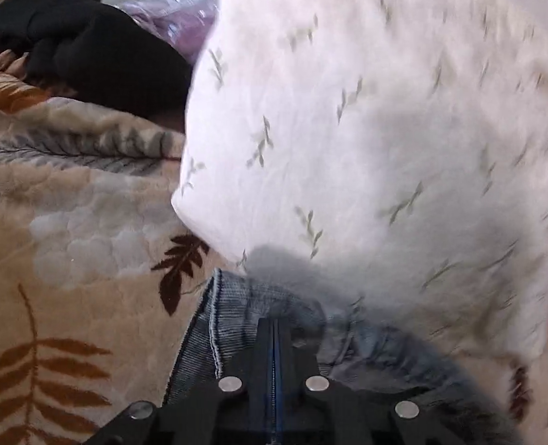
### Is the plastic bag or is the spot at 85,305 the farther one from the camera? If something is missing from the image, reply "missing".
The plastic bag.

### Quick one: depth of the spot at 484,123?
128 millimetres.

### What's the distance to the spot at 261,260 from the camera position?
167 millimetres.

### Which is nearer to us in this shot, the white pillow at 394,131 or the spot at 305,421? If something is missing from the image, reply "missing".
The spot at 305,421.

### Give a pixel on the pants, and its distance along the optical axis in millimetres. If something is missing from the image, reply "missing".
225,318, 127 millimetres

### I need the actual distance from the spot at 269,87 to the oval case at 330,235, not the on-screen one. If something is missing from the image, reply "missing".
missing

